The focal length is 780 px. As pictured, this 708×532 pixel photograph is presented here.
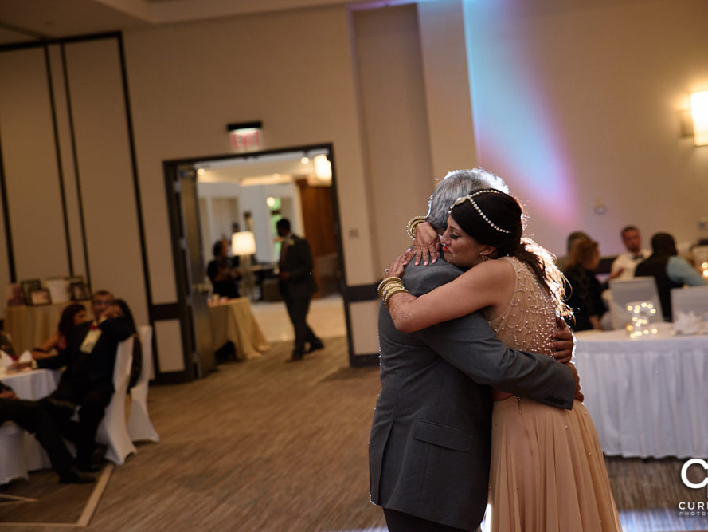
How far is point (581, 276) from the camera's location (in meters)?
5.40

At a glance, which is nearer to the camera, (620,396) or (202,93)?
(620,396)

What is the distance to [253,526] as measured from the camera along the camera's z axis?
158 inches

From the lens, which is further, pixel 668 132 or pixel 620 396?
pixel 668 132

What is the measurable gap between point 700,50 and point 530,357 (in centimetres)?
762

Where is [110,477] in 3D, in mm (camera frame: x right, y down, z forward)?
(-1640, 1420, 5222)

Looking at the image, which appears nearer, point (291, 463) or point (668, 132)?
point (291, 463)

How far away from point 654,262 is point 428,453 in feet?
15.2

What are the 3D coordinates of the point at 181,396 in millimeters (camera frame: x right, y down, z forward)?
(-1778, 1335, 7980)

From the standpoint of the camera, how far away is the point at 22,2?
738 cm

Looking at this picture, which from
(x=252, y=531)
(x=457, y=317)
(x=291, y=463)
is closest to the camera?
(x=457, y=317)

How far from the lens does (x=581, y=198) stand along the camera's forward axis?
8622 millimetres

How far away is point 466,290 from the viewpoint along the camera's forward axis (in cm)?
182

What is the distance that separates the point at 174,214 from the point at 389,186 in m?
2.44

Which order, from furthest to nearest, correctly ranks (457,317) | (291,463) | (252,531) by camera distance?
1. (291,463)
2. (252,531)
3. (457,317)

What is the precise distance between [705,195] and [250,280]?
39.9ft

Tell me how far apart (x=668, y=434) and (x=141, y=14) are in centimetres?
665

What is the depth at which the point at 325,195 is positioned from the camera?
2032cm

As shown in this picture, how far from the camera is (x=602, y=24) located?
8481 mm

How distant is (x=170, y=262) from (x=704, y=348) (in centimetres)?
603

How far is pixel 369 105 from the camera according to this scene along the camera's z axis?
8.77 metres

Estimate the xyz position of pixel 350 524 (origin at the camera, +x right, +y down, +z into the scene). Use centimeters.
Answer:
(-2, 131, 394)

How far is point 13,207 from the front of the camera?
8930 mm
